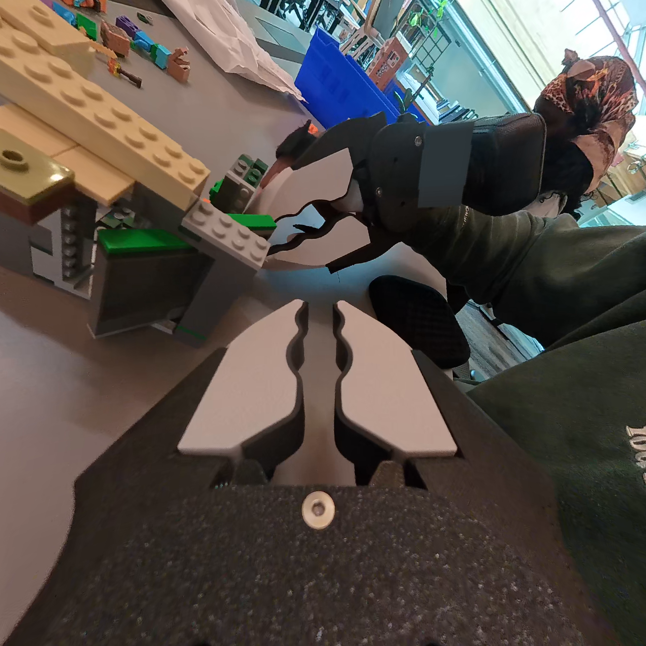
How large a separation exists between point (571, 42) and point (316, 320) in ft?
22.255

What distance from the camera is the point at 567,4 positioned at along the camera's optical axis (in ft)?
12.839

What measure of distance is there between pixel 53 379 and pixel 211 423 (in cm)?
10.4

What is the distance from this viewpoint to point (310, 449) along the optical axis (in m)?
0.179

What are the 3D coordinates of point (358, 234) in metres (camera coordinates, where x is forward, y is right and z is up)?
(0.206, 0.027, 0.067)

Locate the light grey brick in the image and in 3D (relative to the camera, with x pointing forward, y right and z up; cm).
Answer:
[227,230], at (10.9, -3.8, 3.7)

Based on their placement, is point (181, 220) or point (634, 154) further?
point (634, 154)

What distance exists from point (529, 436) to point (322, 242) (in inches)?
9.83

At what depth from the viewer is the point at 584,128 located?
38.83 inches

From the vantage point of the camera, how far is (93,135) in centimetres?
8.0

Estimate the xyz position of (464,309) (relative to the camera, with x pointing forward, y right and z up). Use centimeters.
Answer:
(301.3, 157.6, 15.1)

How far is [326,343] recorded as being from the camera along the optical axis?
238 mm

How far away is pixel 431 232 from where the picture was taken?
0.968 ft

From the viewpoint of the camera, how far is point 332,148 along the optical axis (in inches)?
6.87

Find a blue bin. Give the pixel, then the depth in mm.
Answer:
[342, 94], 493 mm

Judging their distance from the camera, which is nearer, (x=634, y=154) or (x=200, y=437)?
(x=200, y=437)

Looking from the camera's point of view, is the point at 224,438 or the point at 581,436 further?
the point at 581,436

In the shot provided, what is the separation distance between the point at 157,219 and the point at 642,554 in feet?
1.059

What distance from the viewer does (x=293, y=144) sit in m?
0.186
